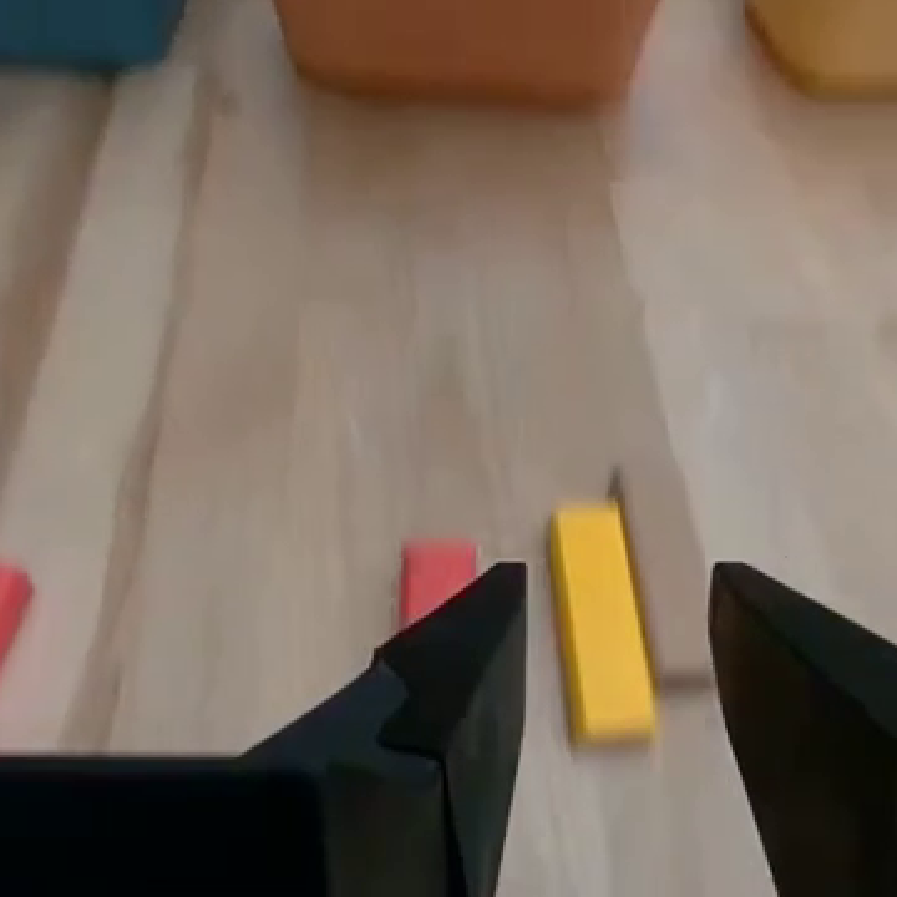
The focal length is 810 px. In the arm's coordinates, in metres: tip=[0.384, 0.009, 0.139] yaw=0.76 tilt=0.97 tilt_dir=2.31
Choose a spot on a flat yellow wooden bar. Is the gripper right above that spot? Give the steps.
Flat yellow wooden bar: at (601, 619)
Going straight down, the gripper lands at: (568, 816)
Offset right in the picture ≈ 0.010 m
Offset up in the picture ≈ 0.054 m
Picture right, in the arm's axes = (cos(yaw), sin(yaw)) = (cos(0.76), sin(0.76)) = (0.725, 0.689)
Picture up, in the arm's axes = (-sin(yaw), cos(yaw)) = (-0.689, 0.725)
Move = offset right × picture right + offset up × picture up = 0.010 × (0.725, 0.689) + 0.054 × (-0.689, 0.725) = (-0.030, 0.046) m
Goal = tip + move = (0.384, 0.009) + (-0.030, 0.046) = (0.354, 0.055) m
Length of the move = √((-0.030)² + 0.046²) = 0.055 m
Lined up (within 0.02 m)? 0.055 ≥ 0.02, so no
